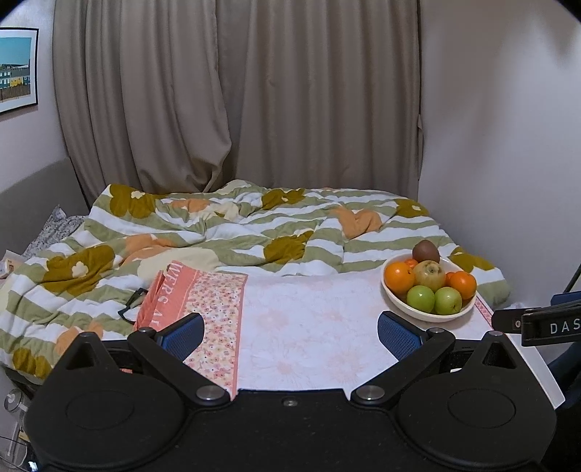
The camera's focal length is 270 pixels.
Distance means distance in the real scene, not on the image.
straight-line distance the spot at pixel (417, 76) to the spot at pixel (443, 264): 127 cm
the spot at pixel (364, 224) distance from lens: 108 cm
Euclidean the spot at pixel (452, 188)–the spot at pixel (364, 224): 54 cm
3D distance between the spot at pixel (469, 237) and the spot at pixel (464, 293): 83 cm
